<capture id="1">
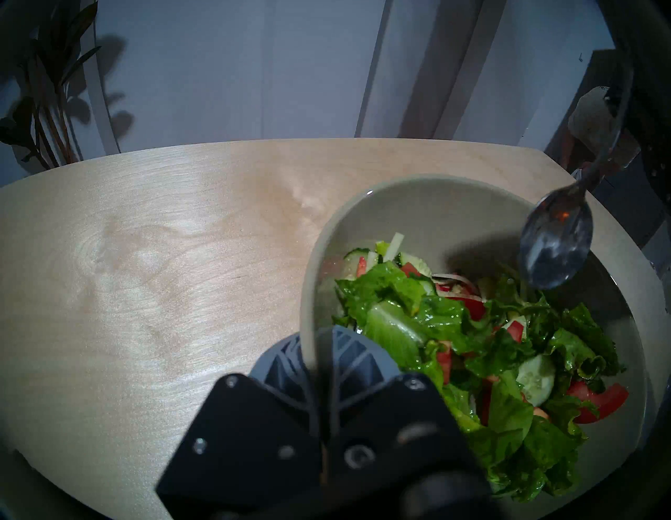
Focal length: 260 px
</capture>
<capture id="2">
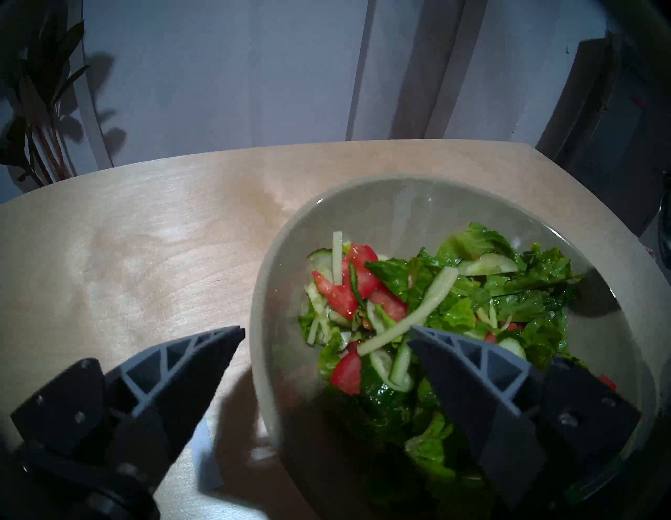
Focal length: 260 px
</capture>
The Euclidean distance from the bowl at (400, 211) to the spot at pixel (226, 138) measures 1489 mm.
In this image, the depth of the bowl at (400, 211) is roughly 185 mm.
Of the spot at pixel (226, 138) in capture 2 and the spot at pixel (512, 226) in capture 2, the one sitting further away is the spot at pixel (226, 138) in capture 2.
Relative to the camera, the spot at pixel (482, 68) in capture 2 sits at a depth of 1414 mm.
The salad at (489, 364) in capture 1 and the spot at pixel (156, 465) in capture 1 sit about 208 mm from each other.
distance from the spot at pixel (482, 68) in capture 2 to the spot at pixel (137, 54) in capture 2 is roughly 1971 mm
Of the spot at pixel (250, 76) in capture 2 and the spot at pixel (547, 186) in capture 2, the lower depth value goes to the spot at pixel (547, 186) in capture 2.
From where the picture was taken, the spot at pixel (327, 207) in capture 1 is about 286 mm away.
